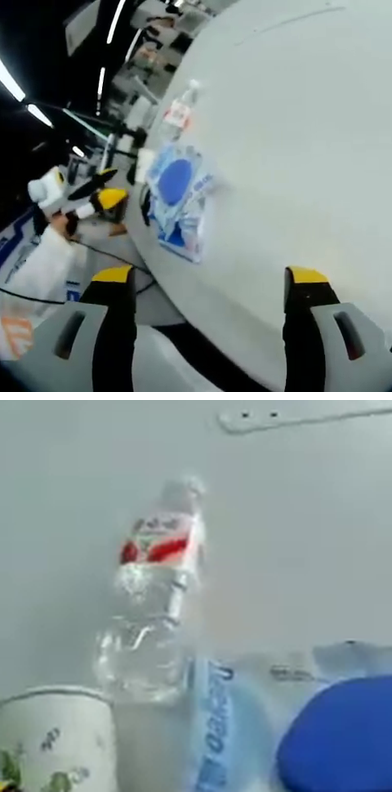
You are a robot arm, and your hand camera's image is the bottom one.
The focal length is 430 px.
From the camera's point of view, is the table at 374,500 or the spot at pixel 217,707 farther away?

table at 374,500

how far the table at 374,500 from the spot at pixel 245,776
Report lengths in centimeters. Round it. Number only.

27

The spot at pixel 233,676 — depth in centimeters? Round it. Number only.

24

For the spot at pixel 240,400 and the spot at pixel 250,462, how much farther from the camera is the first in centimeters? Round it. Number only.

10

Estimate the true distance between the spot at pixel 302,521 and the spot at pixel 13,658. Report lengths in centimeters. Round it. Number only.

25

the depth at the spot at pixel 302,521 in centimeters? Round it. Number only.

34

